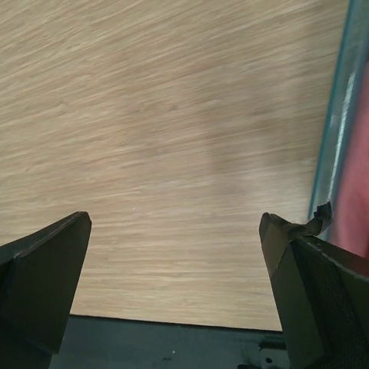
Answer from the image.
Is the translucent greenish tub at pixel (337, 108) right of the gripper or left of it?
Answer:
right
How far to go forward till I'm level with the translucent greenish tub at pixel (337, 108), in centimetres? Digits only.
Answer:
6.4
